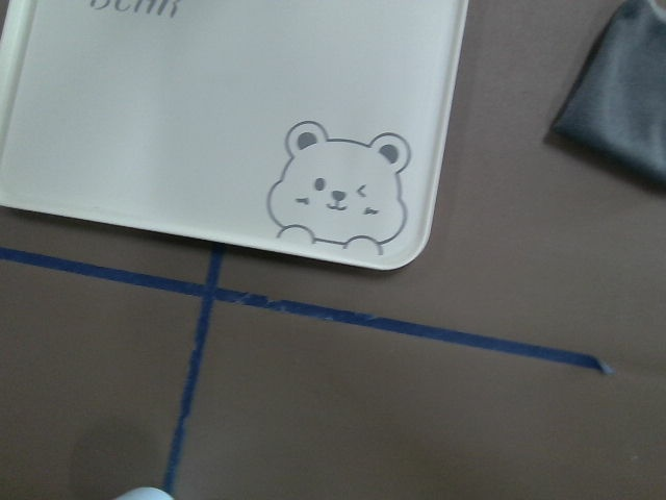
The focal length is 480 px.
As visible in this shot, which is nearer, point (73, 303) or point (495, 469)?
point (495, 469)

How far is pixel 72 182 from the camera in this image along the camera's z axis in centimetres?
40.0

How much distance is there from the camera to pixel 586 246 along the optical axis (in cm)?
37.7

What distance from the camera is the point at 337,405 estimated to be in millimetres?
377

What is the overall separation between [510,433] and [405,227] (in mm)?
178

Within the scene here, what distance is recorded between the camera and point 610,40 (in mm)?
379

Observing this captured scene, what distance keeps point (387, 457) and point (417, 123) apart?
265 millimetres

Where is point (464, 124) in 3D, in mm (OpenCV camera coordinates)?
(105, -100, 389)

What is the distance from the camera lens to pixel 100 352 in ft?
1.279

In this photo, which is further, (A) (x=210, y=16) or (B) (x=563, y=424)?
(A) (x=210, y=16)

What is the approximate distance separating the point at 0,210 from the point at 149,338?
16.8cm

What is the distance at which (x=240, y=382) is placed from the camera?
1.255ft

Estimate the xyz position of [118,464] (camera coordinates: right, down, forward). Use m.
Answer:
(-0.172, 0.172, 0.382)

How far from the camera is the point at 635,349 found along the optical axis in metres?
0.369

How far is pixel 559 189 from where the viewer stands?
381 millimetres

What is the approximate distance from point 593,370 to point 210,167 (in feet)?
1.122

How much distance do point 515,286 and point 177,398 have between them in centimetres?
28.2

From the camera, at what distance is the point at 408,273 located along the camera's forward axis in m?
0.383

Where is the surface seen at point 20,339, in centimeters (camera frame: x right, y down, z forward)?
(-25.8, 7.4, 39.4)

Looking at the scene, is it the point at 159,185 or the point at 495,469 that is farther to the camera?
the point at 159,185

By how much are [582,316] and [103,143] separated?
41.1 cm
